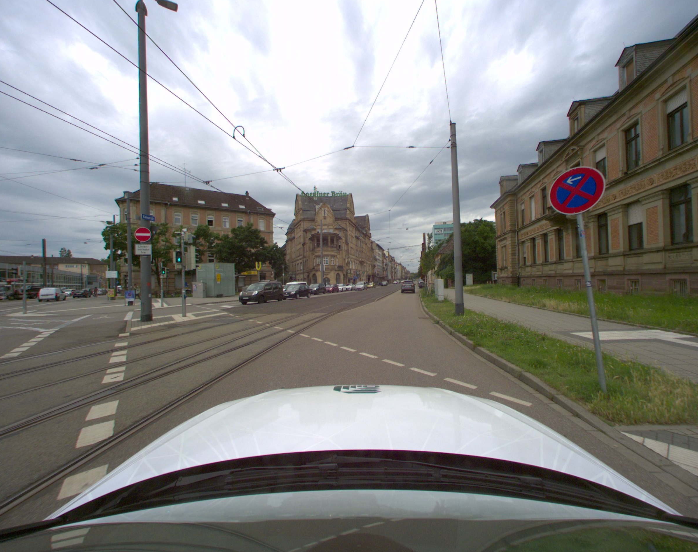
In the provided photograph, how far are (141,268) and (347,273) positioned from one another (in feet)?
146

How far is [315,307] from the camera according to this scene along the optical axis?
55.2ft

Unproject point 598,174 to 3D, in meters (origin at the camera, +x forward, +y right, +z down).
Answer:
(3.47, 3.08, -1.24)

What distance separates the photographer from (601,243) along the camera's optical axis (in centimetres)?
1810

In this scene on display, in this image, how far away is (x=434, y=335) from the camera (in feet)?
25.6

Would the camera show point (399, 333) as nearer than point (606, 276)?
Yes

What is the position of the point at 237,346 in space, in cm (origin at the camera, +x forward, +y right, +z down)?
(688, -273, 169)

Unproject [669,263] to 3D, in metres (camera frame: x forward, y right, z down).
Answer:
(12.92, 14.77, -0.59)

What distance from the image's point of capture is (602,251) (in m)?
18.1

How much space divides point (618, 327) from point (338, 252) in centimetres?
6198

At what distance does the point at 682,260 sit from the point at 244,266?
48021 millimetres

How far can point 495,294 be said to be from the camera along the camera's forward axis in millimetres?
20122

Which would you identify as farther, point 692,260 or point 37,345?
point 692,260

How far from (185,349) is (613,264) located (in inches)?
857

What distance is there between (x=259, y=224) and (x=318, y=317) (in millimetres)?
48897

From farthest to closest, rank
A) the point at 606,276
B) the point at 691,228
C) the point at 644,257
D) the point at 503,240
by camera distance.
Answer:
the point at 503,240 → the point at 606,276 → the point at 644,257 → the point at 691,228

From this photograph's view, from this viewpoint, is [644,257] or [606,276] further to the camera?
[606,276]

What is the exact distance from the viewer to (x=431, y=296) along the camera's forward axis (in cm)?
2303

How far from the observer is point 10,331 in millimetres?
10119

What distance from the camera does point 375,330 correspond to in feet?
28.5

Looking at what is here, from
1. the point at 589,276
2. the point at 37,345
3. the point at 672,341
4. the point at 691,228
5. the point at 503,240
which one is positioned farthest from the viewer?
the point at 503,240

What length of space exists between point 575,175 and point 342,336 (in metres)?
5.94

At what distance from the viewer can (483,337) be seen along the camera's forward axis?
658 cm
